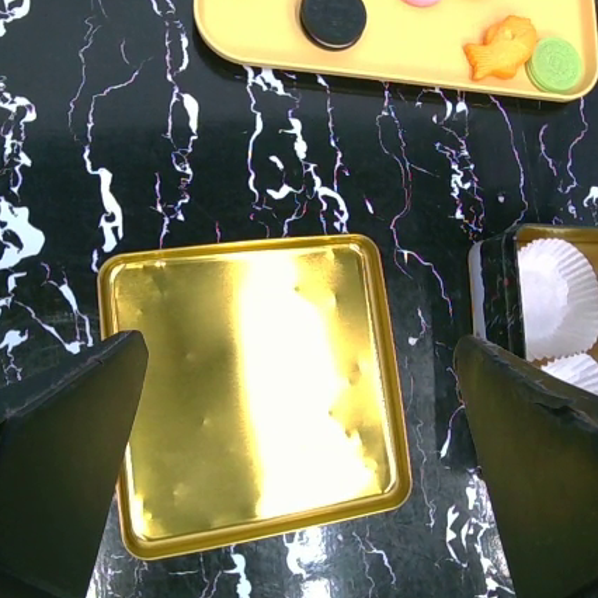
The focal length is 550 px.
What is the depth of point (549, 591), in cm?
9.5
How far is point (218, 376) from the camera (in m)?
0.335
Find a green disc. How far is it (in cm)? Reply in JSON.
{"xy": [553, 66], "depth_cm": 41.2}
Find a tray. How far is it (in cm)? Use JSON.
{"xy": [270, 431], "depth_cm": 33.8}
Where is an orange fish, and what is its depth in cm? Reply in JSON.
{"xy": [510, 41], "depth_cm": 39.6}
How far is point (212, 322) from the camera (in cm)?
33.8
